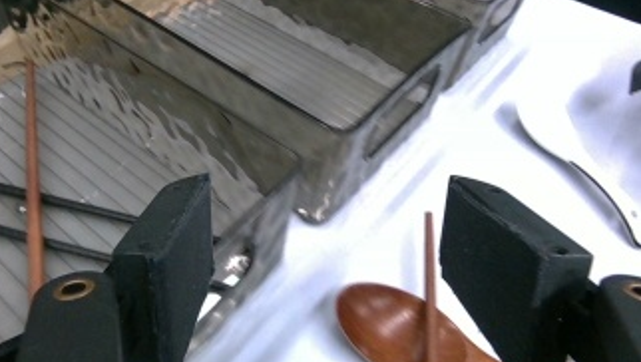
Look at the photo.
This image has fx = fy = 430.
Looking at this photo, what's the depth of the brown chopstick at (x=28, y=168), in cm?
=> 23.1 cm
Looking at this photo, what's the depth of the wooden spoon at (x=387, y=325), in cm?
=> 20.7 cm
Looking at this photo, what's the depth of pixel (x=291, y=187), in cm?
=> 18.1 cm
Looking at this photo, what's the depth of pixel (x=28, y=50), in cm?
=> 29.0 cm
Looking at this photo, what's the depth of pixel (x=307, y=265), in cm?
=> 23.8 cm
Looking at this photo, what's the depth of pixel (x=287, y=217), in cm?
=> 20.1 cm
